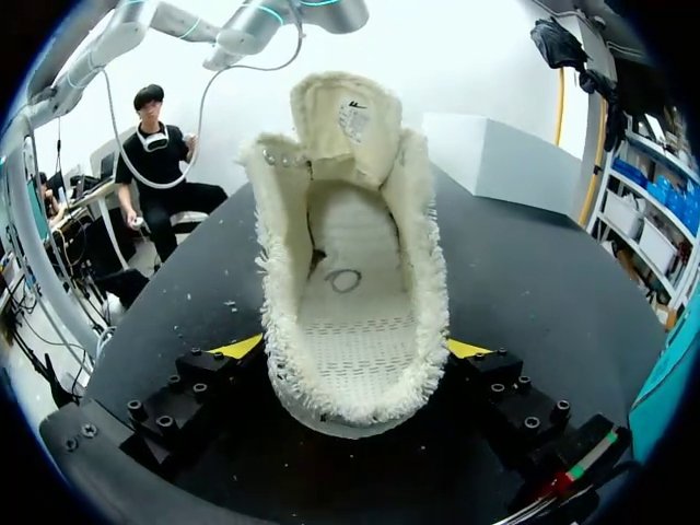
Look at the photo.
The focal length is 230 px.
Of the two, pixel <520, 280> and pixel <422, 292>, which is closest to the camera?
pixel <422, 292>

I want to know how far pixel <173, 286> is from the camera.
14.5 centimeters

How far into the scene is pixel <467, 104>, counting from the camera?
113.8 centimeters

What's farther from the viewpoint: pixel <501, 277> or pixel <420, 150>?
pixel <501, 277>

camera to pixel <486, 259> distance pls
19.0 centimeters

Report the point-to-point distance between pixel <520, 280> and pixel <422, 292>.
15.0 centimeters

